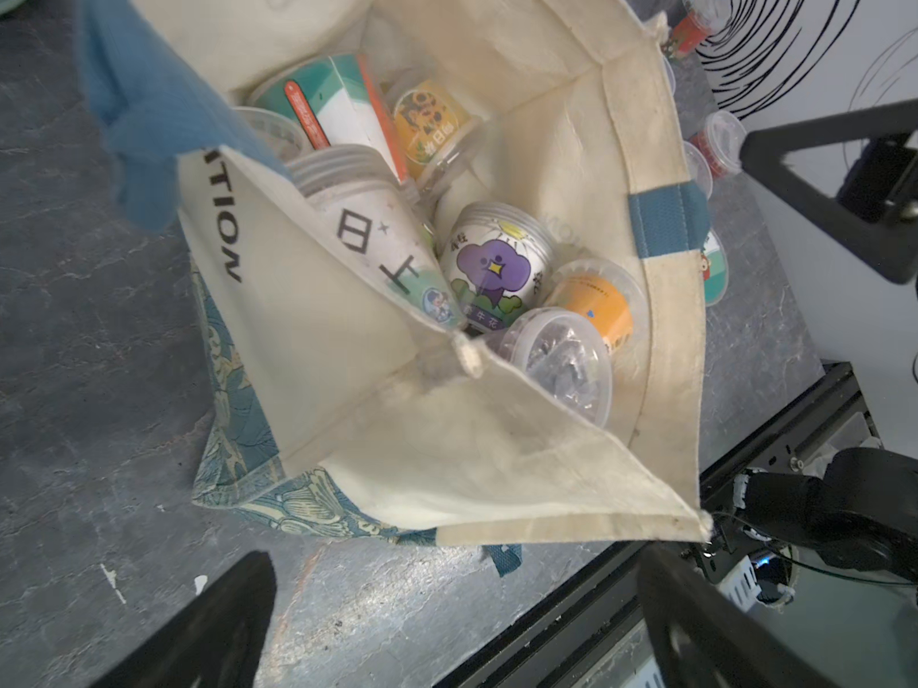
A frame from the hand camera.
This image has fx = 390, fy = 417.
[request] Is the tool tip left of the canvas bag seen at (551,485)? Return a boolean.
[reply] true
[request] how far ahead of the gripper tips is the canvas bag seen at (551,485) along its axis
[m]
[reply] 0.040
